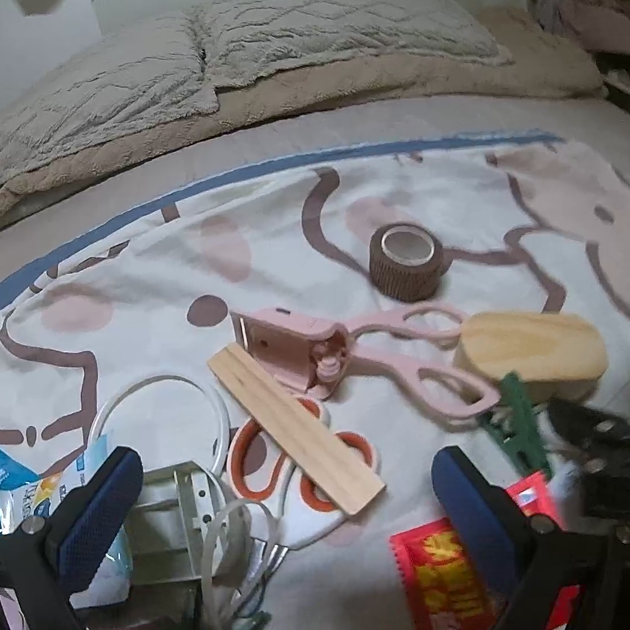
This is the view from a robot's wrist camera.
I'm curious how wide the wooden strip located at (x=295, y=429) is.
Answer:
The wooden strip located at (x=295, y=429): about 0.017 meters.
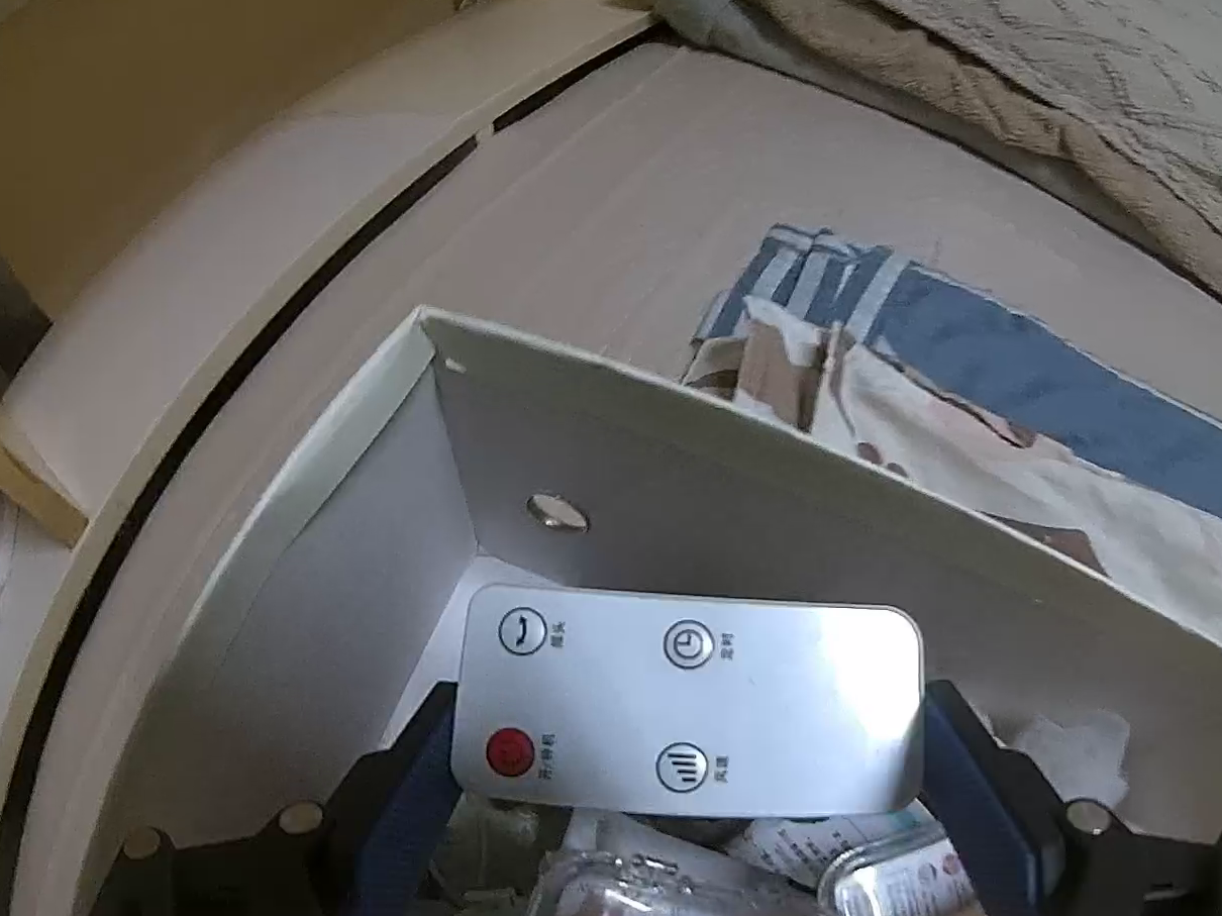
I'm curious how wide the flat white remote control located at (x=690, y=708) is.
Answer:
The flat white remote control located at (x=690, y=708): about 0.039 meters.
